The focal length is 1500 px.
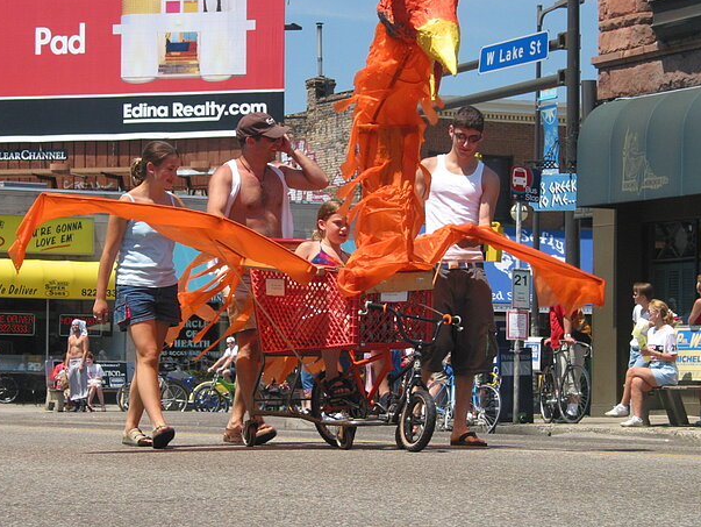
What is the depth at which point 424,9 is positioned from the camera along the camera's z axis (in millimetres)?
9126

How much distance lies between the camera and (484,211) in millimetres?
9980

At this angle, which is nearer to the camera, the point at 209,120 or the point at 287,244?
the point at 287,244

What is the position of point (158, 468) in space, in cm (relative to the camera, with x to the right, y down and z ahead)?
(-102, 109, 798)

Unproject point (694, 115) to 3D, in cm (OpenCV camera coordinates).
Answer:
(425, -182, 1851)

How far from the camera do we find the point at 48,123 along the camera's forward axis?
4302cm

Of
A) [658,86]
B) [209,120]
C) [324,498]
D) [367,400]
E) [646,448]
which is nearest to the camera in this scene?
[324,498]

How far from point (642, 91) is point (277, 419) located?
24.8 ft

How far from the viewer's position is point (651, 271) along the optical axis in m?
20.5

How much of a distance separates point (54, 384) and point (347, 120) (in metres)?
19.4

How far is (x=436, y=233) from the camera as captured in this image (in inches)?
385

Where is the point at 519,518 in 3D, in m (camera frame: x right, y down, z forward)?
(0.67, 1.01, 5.97)

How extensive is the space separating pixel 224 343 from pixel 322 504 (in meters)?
29.5

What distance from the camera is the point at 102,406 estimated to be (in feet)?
92.0

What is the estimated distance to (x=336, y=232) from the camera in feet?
33.1

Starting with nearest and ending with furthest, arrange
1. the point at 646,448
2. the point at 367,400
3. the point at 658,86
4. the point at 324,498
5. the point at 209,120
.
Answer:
the point at 324,498 < the point at 367,400 < the point at 646,448 < the point at 658,86 < the point at 209,120

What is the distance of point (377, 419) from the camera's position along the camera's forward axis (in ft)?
32.0

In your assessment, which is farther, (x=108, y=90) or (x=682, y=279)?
(x=108, y=90)

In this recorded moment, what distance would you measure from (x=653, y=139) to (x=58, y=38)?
27646 mm

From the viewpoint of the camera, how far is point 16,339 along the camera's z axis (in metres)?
35.5

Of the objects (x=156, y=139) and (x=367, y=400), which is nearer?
(x=367, y=400)

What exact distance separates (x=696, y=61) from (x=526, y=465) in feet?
38.9

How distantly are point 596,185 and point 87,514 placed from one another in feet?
49.1
